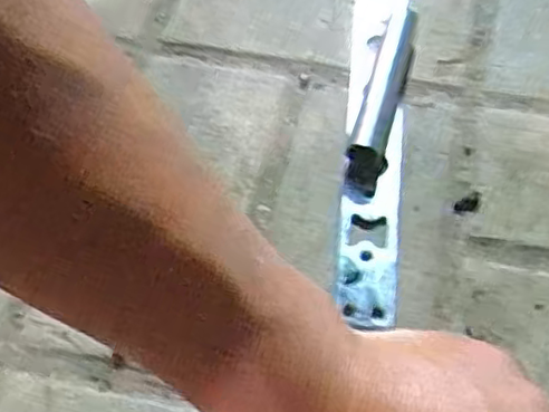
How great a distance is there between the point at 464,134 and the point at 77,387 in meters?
0.24

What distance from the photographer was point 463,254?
1.185 feet

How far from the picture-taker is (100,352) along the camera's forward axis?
34.4 centimetres

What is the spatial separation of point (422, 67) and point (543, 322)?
0.17 meters

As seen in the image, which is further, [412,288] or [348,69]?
[348,69]

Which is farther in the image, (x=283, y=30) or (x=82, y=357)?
(x=283, y=30)

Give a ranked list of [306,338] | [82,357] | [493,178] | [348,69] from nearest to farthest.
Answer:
[306,338], [82,357], [493,178], [348,69]

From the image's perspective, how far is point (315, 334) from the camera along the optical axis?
0.21 metres

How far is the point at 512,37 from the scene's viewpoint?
1.440 ft

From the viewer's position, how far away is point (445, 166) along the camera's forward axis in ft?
1.28

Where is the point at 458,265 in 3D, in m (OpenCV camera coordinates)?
(0.092, 0.030, 0.357)

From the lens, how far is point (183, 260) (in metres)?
0.19

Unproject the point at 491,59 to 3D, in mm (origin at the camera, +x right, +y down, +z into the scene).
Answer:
(131, -88, 429)

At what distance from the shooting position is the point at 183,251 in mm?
186

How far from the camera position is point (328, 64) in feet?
1.42

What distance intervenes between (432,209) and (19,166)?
0.805ft

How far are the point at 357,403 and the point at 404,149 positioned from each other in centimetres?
21.1

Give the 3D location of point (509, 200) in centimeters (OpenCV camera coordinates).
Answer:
(12.4, -0.3, 37.4)

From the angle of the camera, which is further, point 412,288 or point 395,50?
point 395,50

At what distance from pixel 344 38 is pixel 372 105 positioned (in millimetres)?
54

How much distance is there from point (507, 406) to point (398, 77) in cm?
24.2

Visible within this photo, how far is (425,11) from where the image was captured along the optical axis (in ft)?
1.48

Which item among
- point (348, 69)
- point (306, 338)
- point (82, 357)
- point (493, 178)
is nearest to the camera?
point (306, 338)
